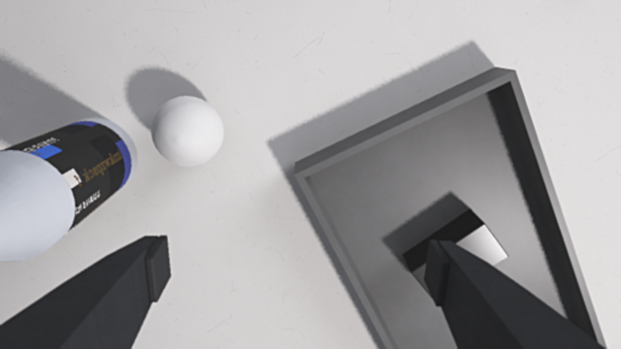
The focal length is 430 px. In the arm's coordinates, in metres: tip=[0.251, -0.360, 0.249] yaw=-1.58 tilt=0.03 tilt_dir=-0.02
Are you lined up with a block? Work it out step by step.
Block: at (462, 235)
Going straight down, the gripper lands at: (301, 115)
Error right in the picture ~ 0.144 m
Error up in the picture ~ -0.096 m
Picture right, in the arm's axes = (cos(yaw), sin(yaw)) = (cos(-1.58), sin(-1.58)) = (-0.009, -1.000)
Picture up, in the arm's axes = (-sin(yaw), cos(yaw)) = (1.000, -0.009)
Move = error right * picture right + error up * picture up = 0.144 * (-0.009, -1.000) + (-0.096) * (1.000, -0.009) = (-0.097, -0.143) m
New position = tip + move = (0.251, -0.360) + (-0.097, -0.143) = (0.154, -0.503) m
Length of the move = sqrt((-0.097)**2 + (-0.143)**2) = 0.173 m
Lined up (within 0.02 m)? 0.173 >= 0.02, so no
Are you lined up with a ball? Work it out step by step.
Ball: at (187, 131)
Going straight down, the gripper lands at: (301, 115)
Error right in the picture ~ -0.085 m
Error up in the picture ~ -0.005 m
Picture right, in the arm's axes = (cos(yaw), sin(yaw)) = (cos(-1.58), sin(-1.58)) = (-0.009, -1.000)
Picture up, in the arm's axes = (-sin(yaw), cos(yaw)) = (1.000, -0.009)
Move = error right * picture right + error up * picture up = -0.085 * (-0.009, -1.000) + (-0.005) * (1.000, -0.009) = (-0.004, 0.085) m
New position = tip + move = (0.251, -0.360) + (-0.004, 0.085) = (0.247, -0.275) m
Length of the move = sqrt((-0.004)**2 + 0.085**2) = 0.085 m
Lined up (within 0.02 m)? 0.085 >= 0.02, so no
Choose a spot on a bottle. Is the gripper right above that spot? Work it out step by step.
Bottle: at (59, 183)
Going straight down, the gripper lands at: (301, 115)
Error right in the picture ~ -0.150 m
Error up in the picture ~ -0.026 m
Picture right, in the arm's axes = (cos(yaw), sin(yaw)) = (cos(-1.58), sin(-1.58)) = (-0.009, -1.000)
Picture up, in the arm's axes = (-sin(yaw), cos(yaw)) = (1.000, -0.009)
Move = error right * picture right + error up * picture up = -0.150 * (-0.009, -1.000) + (-0.026) * (1.000, -0.009) = (-0.025, 0.150) m
New position = tip + move = (0.251, -0.360) + (-0.025, 0.150) = (0.226, -0.210) m
Length of the move = sqrt((-0.025)**2 + 0.150**2) = 0.152 m
Lined up (within 0.02 m)? 0.152 >= 0.02, so no
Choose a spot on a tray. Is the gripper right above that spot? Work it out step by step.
Tray: at (436, 190)
Going straight down, the gripper lands at: (301, 115)
Error right in the picture ~ 0.126 m
Error up in the picture ~ -0.066 m
Picture right, in the arm's axes = (cos(yaw), sin(yaw)) = (cos(-1.58), sin(-1.58)) = (-0.009, -1.000)
Picture up, in the arm's axes = (-sin(yaw), cos(yaw)) = (1.000, -0.009)
Move = error right * picture right + error up * picture up = 0.126 * (-0.009, -1.000) + (-0.066) * (1.000, -0.009) = (-0.067, -0.125) m
New position = tip + move = (0.251, -0.360) + (-0.067, -0.125) = (0.184, -0.485) m
Length of the move = sqrt((-0.067)**2 + (-0.125)**2) = 0.142 m
Lined up (within 0.02 m)? 0.142 >= 0.02, so no
